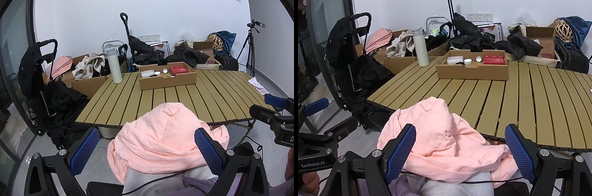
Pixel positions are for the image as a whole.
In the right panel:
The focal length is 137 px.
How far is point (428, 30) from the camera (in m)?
1.397
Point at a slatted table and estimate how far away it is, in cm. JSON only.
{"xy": [540, 97], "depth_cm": 45.2}
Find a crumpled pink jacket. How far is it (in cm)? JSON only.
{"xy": [440, 137], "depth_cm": 26.0}
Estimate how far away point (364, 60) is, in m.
0.897
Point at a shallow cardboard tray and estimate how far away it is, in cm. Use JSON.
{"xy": [471, 72], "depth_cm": 57.0}
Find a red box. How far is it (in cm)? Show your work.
Position in the image: (494, 60)
Edge pixels: (483, 60), (505, 60)
Size in the image = 505 − 483 = 22 px
True size ≈ 11.1 cm
Depth = focal length × true size ÷ size in the image = 137 × 11.1 ÷ 22 = 69.1 cm
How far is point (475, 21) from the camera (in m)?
1.205
